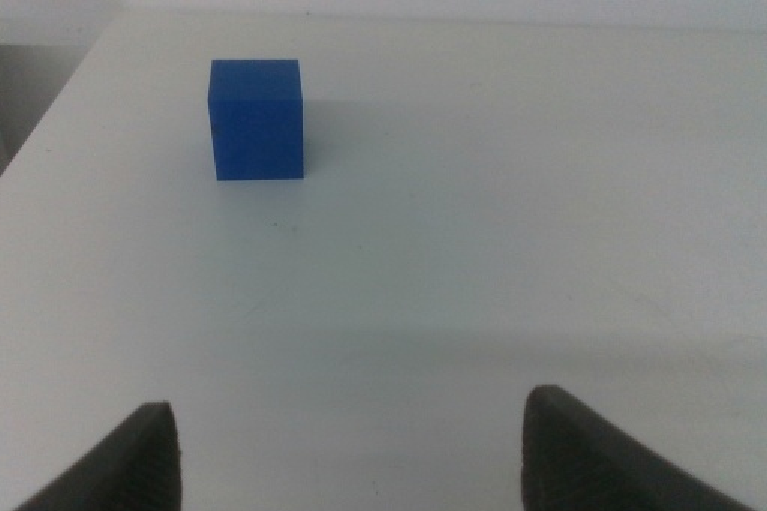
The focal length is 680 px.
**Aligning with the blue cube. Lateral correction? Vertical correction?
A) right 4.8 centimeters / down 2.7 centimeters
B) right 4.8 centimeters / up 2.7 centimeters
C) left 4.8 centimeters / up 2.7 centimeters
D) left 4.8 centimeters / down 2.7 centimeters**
C

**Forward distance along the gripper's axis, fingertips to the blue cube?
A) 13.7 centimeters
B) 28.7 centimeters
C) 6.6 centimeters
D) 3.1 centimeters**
B

